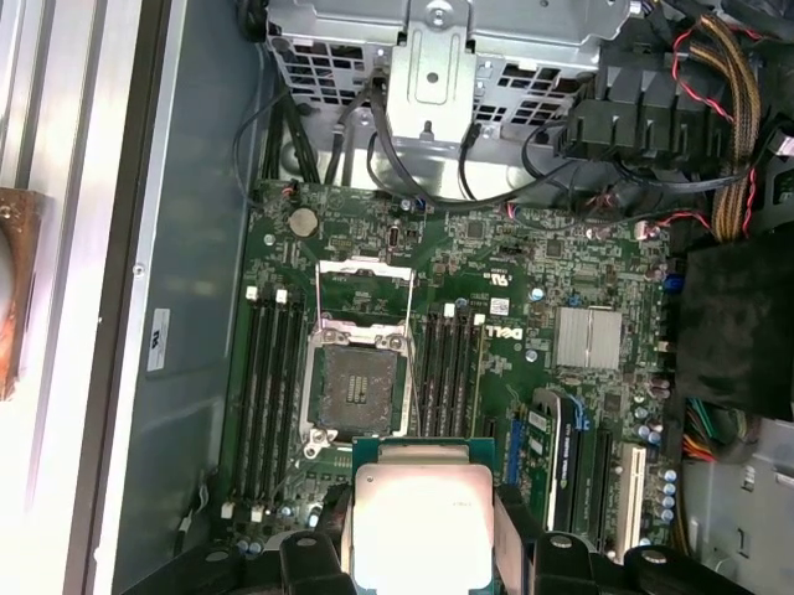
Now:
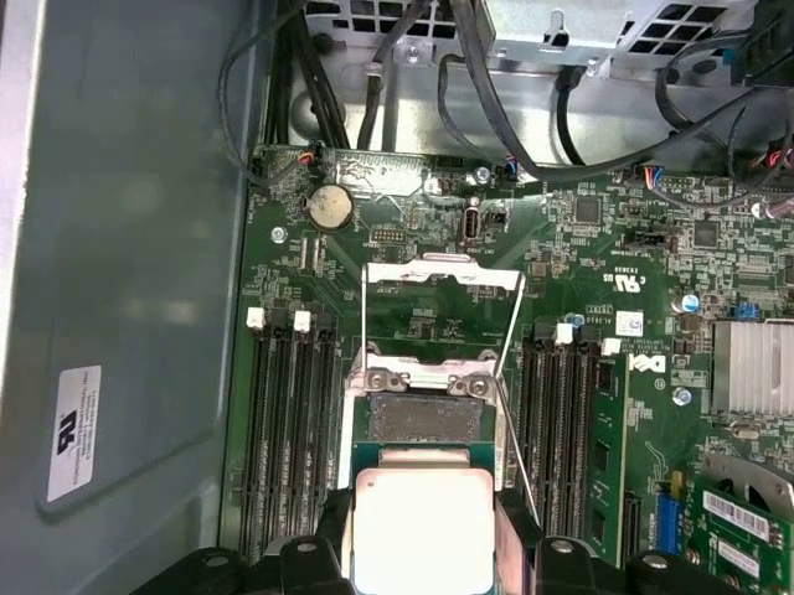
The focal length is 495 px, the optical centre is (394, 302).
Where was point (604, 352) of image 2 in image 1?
[475, 323]
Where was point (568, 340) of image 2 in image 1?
[452, 315]
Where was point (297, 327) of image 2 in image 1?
[278, 300]
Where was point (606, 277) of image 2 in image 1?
[485, 274]
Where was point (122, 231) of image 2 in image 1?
[182, 240]
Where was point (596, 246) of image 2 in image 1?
[479, 254]
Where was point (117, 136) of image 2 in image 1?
[183, 194]
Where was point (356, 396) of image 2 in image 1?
[316, 347]
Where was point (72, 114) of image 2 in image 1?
[168, 189]
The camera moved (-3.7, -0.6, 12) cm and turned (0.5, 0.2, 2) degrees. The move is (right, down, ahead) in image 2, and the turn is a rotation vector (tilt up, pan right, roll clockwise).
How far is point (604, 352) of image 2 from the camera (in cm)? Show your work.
Match in image 1: (475, 323)
Lens distortion: small
Corrected for the turn = (475, 323) rotated by (-0.5, -0.2, -2) degrees = (474, 325)
Shift in x = 474 - 604 = -130 px
Pixels from centre = 474 - 394 = 80 px
Depth = (focal length · move right - pixels from centre · move ahead) / shift = (495 · (-3.7) - 80 · 12) / (-130) = (-1831.5 - 960) / (-130) = -2791.5 / (-130) = 21.5 cm
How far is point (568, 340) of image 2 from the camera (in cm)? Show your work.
Match in image 1: (452, 315)
Lens distortion: small
Corrected for the turn = (452, 315) rotated by (-0.5, -0.2, -2) degrees = (451, 317)
Shift in x = 451 - 568 = -117 px
Pixels from centre = 451 - 394 = 57 px
Depth = (focal length · move right - pixels from centre · move ahead) / shift = (495 · (-3.7) - 57 · 12) / (-117) = (-1831.5 - 684) / (-117) = -2515.5 / (-117) = 21.5 cm
